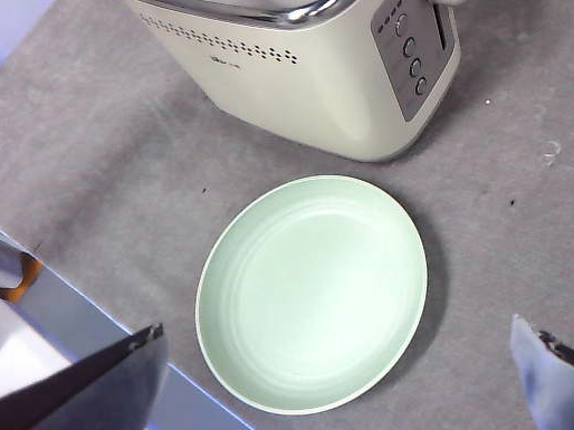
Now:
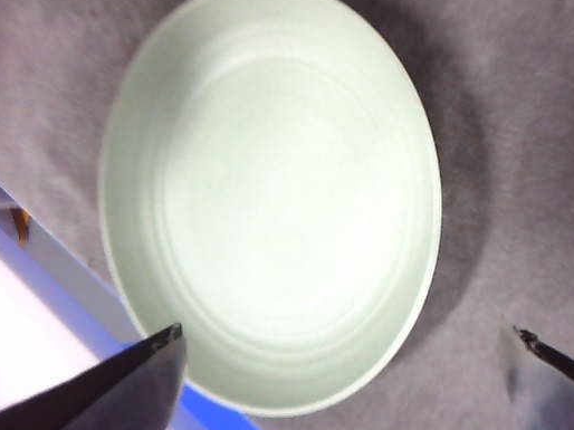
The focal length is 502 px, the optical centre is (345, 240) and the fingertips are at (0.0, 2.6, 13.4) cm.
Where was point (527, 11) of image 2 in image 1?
[462, 201]
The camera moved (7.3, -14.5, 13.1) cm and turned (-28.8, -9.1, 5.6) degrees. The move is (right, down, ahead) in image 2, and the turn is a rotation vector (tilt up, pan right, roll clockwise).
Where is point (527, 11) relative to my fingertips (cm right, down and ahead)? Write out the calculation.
Same point in image 1: (462, 201)
Lens distortion: small
With the camera's turn undone = (462, 201) rotated by (28.8, 9.1, -5.6) degrees = (566, -122)
Shift in y = -122 - 11 = -133 px
Pixels from centre = -122 - 240 = -362 px
Depth = (focal length × move down - pixels from centre × move ahead) / shift = (502 × (-14.5) - (-362) × 13.1) / (-133) = (-7279 - (-4742.2)) / (-133) = -2536.8 / (-133) = 19.1 cm
Right of the camera = (x - centre x) × depth / focal length = (527 - 345) × 19.1 / 502 = 6.9 cm
Down from the camera = (y - centre y) × depth / focal length = (11 - 240) × 19.1 / 502 = -8.7 cm
Offset = (right, down, depth) - fingertips = (6.9, -8.7, 19.1) - (0.0, 2.6, 13.4) = (6.9, -11.3, 5.7) cm
Between the fingers? no
